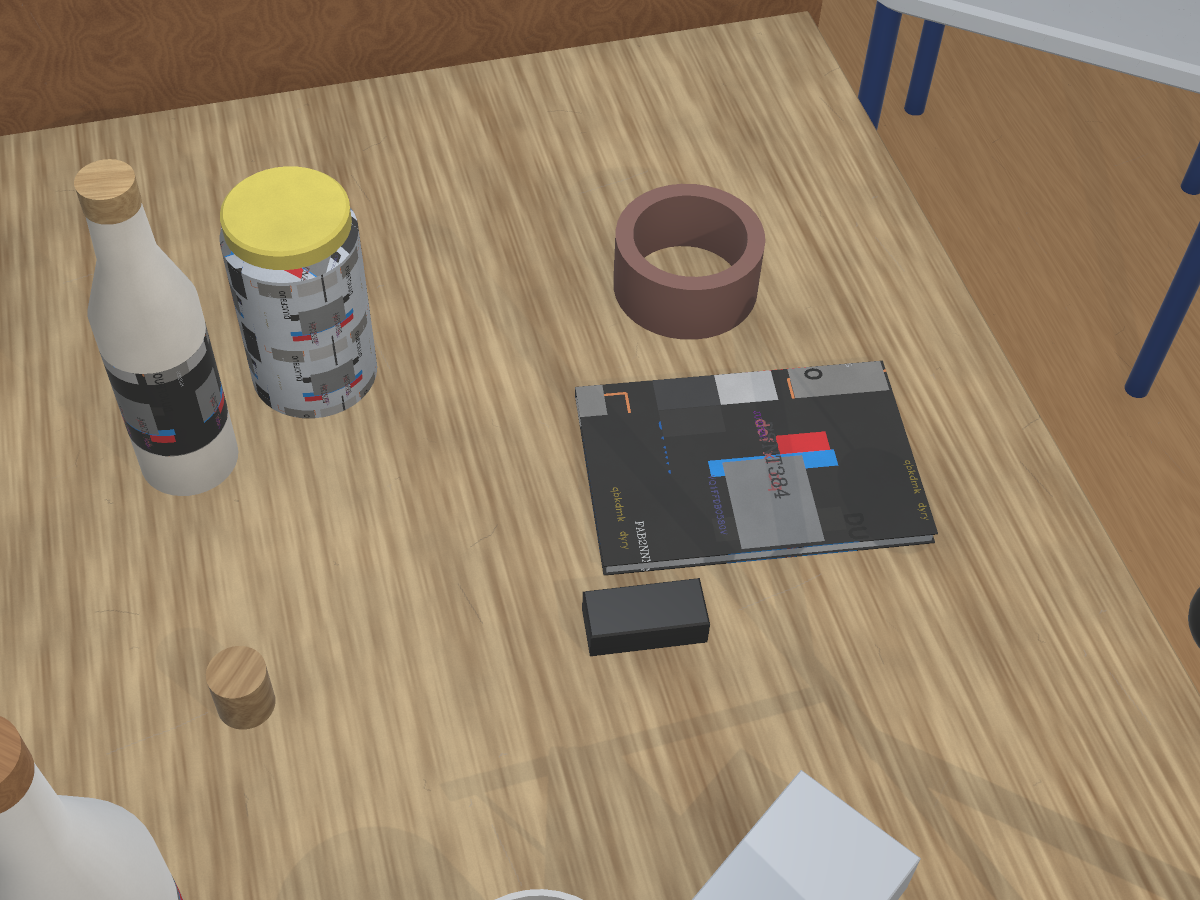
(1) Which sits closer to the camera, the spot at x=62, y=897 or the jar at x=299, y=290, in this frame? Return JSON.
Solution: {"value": "spot at x=62, y=897"}
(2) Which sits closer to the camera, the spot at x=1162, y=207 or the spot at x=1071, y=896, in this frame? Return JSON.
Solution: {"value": "spot at x=1071, y=896"}
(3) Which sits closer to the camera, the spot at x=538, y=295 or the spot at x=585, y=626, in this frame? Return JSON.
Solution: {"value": "spot at x=585, y=626"}
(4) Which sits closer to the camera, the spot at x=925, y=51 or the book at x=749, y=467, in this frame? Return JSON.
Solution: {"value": "book at x=749, y=467"}
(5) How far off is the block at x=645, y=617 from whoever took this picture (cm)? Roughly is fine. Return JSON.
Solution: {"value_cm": 87}
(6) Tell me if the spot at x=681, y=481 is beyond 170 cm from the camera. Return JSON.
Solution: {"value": false}
